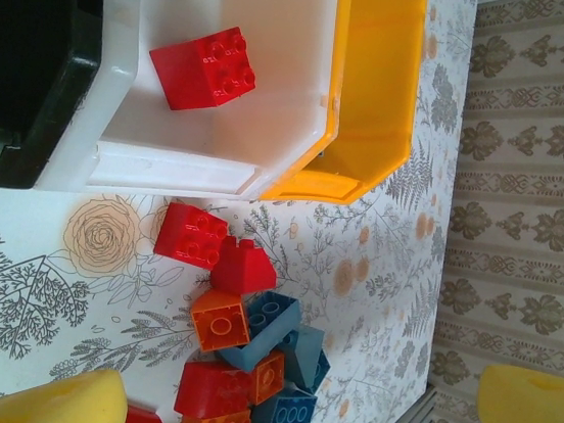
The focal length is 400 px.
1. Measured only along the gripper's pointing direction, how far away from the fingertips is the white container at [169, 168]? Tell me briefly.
Approx. 109 millimeters.
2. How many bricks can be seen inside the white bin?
There is one brick inside the white bin.
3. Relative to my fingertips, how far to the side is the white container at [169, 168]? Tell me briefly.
About 60 millimeters to the left.
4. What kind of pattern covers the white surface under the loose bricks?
Floral
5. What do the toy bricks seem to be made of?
Hard, shiny plastic
